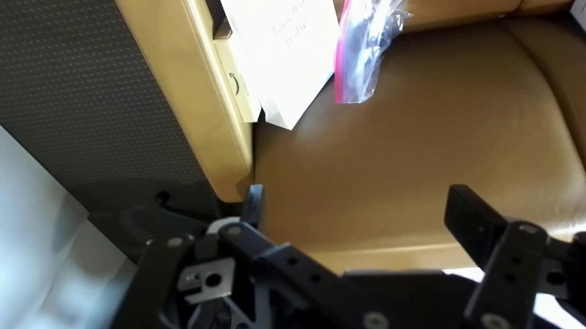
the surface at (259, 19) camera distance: 19.9 inches.
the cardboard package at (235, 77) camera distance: 21.1 inches.
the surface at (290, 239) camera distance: 23.9 inches.
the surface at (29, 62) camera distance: 50.2 inches.
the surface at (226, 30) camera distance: 19.5 inches.
